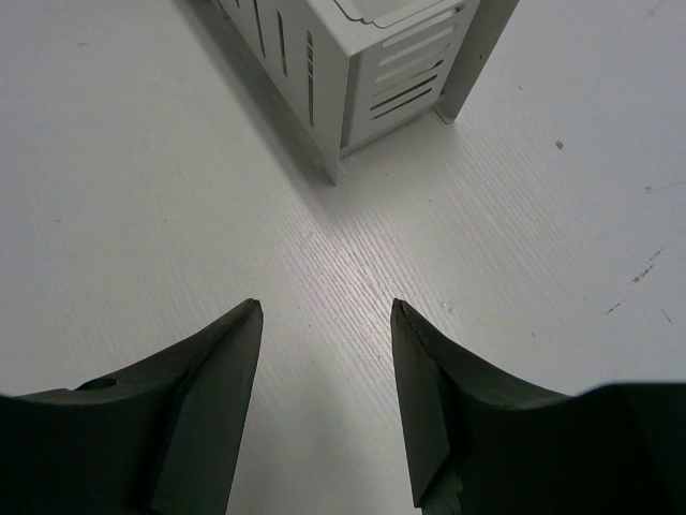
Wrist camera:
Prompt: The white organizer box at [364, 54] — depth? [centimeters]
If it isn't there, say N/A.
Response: 18.6 cm

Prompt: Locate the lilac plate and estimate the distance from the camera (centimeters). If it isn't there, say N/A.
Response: N/A

